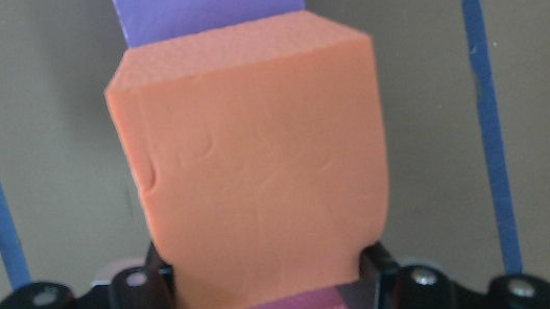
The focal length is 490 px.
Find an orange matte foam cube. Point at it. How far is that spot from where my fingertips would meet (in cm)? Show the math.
Where the fingertips would meet: pixel (259, 231), depth ≈ 15.9 cm
Orange matte foam cube: pixel (249, 124), depth ≈ 11.3 cm
Forward = object depth − fingertip depth = 11.3 − 15.9 = -4.6 cm
Right of the fingertips ≈ -0.6 cm
Down from the fingertips ≈ -3.6 cm
Distance = √(forward² + right² + down²) = √((-4.6)² + (-0.6)² + (-3.6)²) = 5.9 cm
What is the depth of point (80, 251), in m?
0.23
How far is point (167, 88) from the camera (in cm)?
10.9
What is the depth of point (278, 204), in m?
0.12
